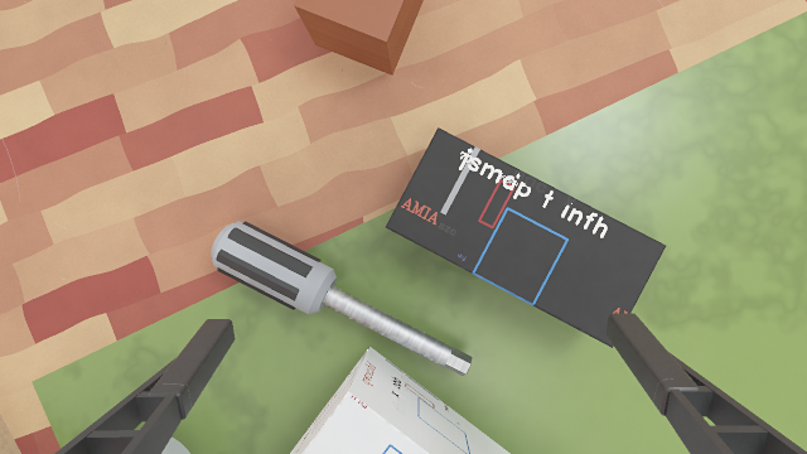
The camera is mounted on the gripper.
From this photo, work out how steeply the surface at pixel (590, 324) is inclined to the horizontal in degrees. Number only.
1

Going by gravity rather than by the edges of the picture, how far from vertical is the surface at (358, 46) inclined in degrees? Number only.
0

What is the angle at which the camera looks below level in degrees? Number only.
87

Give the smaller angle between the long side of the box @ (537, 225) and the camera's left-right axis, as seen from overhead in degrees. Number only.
28

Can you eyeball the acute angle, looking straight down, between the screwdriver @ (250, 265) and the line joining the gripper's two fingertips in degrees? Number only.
28

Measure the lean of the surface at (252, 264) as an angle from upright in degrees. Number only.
82

